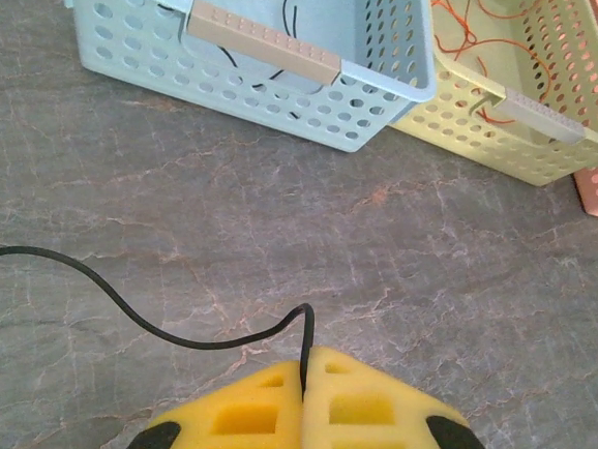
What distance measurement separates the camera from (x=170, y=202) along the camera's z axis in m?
0.238

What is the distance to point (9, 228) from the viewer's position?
19.9 cm

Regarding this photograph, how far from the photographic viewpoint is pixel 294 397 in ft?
0.230

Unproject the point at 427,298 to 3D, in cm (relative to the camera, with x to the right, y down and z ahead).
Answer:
(9.1, 5.2, 28.9)

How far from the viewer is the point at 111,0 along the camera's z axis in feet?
0.623

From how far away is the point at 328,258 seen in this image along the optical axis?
0.878 ft

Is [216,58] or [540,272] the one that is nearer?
[216,58]

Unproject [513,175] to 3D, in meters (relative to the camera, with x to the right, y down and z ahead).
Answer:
(0.200, -0.046, 0.377)

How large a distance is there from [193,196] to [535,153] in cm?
28.4

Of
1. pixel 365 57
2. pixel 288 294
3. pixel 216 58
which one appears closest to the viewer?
pixel 216 58

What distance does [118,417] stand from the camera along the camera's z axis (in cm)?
18.8

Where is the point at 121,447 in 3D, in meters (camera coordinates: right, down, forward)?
(-0.081, 0.101, 0.184)

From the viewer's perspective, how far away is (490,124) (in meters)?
0.316

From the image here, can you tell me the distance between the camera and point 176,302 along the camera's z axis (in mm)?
218

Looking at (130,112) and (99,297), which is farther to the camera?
(130,112)

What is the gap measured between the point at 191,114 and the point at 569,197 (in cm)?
37.9

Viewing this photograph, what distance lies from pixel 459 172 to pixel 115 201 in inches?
10.93

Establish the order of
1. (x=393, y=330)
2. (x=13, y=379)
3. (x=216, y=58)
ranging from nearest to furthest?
1. (x=13, y=379)
2. (x=216, y=58)
3. (x=393, y=330)

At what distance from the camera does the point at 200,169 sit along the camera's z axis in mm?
254

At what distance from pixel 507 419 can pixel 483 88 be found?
8.89 inches

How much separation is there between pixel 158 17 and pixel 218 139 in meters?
0.086

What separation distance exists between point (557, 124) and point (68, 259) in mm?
329

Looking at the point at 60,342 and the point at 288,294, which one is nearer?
the point at 60,342
